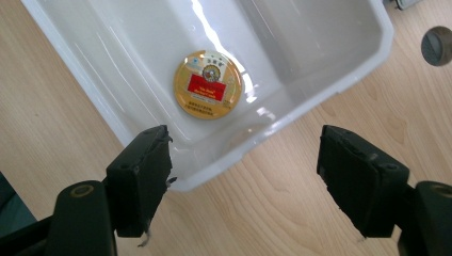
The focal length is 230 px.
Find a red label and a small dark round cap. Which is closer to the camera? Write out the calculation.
Red label: at (208, 83), depth ≈ 24.1 cm
Small dark round cap: at (437, 45), depth ≈ 28.6 cm
Compare the depths: 24.1 < 28.6
Closer to the camera: red label
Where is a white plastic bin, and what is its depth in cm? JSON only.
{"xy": [341, 84], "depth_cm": 14.8}
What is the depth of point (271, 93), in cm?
26.6
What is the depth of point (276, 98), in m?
0.26
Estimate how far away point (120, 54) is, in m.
0.25
